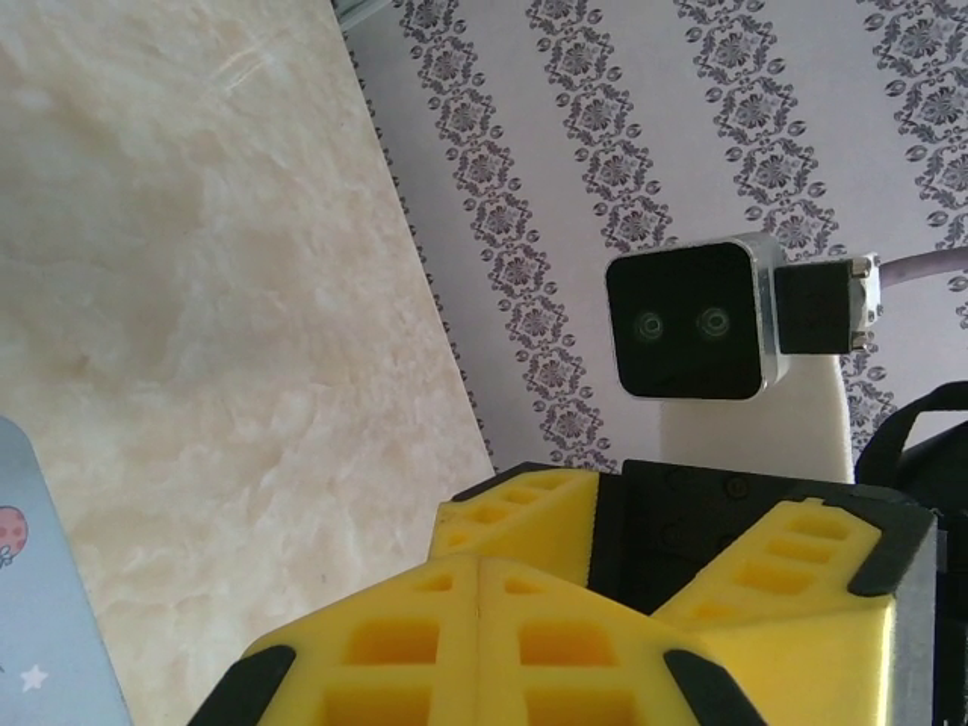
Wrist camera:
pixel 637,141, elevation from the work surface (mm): 231
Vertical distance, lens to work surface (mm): 251
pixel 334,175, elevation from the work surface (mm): 0
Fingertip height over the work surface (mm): 206
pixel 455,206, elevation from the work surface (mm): 27
